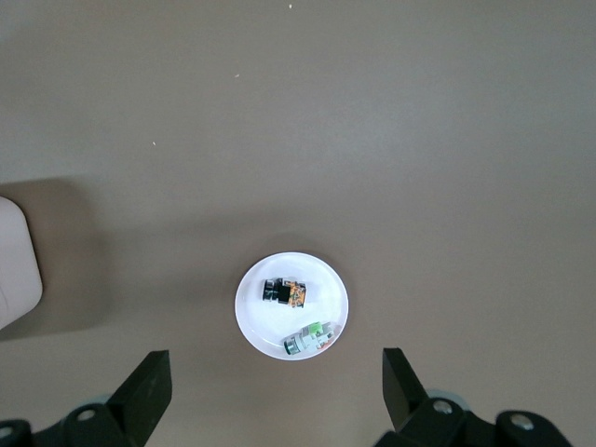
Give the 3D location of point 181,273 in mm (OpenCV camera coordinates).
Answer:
(-196, 80, 592)

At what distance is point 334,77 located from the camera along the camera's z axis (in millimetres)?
547

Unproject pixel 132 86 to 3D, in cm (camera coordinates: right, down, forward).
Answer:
(-25.7, -21.3, 55.0)

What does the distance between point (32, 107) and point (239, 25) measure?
347mm

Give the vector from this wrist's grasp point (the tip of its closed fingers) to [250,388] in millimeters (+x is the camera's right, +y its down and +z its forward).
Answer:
(-75, 224, 458)

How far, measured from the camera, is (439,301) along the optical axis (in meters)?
0.597

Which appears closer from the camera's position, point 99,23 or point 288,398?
point 99,23

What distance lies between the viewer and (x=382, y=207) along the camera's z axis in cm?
57.5

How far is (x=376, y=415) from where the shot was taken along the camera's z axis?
2.060 feet

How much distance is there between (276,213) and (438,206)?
259mm

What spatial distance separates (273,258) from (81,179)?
0.331 metres

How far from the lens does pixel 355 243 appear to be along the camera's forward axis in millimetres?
584

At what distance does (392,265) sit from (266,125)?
0.989ft

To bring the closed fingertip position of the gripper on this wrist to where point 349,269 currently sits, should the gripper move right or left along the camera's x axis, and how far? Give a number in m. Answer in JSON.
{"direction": "right", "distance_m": 0.092}

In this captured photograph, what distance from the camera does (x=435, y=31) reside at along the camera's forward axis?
1.759 ft

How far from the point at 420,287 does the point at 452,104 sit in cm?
29.3

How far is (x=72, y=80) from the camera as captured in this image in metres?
0.549

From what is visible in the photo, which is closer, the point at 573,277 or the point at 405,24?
the point at 405,24

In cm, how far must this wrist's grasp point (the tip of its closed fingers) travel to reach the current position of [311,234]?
42.2

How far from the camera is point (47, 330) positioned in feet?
1.991

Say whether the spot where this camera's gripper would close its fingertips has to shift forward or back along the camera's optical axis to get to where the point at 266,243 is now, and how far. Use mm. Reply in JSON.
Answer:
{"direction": "forward", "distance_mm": 421}

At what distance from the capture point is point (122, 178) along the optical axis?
57.0 centimetres

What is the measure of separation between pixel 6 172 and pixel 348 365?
64.1 centimetres

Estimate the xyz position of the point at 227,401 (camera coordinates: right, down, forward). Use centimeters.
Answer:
(-12.7, 30.9, 62.5)
